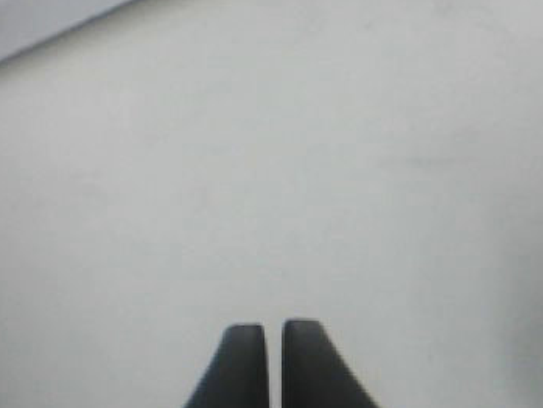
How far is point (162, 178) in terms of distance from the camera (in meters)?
0.250

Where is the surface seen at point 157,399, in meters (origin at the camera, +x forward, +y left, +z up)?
(0.231, 0.034, -0.057)

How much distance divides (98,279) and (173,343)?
0.121ft

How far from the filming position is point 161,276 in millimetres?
241

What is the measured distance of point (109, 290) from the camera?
0.249 m

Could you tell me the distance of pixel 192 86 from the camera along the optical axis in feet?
0.831

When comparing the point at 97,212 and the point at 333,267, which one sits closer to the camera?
the point at 333,267

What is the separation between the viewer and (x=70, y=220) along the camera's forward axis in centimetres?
26.4

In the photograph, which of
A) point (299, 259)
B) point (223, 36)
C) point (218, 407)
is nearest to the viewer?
point (218, 407)

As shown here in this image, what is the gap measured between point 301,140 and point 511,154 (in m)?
0.061

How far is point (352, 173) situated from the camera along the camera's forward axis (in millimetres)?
220

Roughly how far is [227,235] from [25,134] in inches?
3.89

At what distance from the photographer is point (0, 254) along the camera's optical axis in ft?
0.903

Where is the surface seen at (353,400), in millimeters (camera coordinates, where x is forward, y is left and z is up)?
(96, -10, -24)

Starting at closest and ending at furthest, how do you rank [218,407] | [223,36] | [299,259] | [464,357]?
1. [218,407]
2. [464,357]
3. [299,259]
4. [223,36]

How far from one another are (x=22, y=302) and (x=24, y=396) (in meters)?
0.031

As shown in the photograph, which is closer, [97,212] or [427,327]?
[427,327]

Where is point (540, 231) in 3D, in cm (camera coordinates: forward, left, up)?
(19.3, -6.6, -0.7)

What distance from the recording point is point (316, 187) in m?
0.224

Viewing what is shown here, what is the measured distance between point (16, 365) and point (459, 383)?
14.6cm

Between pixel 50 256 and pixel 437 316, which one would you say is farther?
pixel 50 256

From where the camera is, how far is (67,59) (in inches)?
11.14
